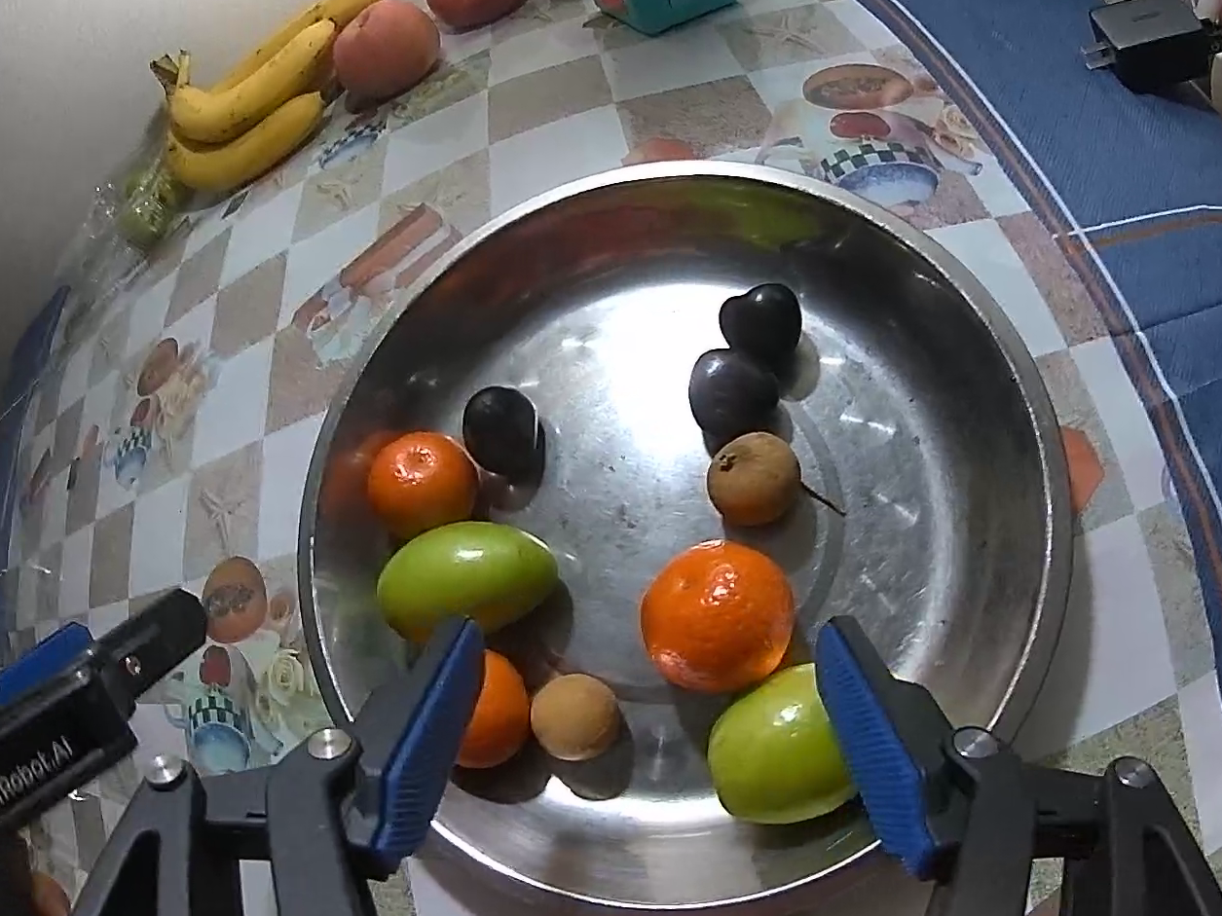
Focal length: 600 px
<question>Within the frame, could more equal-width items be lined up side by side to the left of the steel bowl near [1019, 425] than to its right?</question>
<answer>Yes.</answer>
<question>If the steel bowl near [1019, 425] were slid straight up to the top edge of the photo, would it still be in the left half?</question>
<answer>No.</answer>
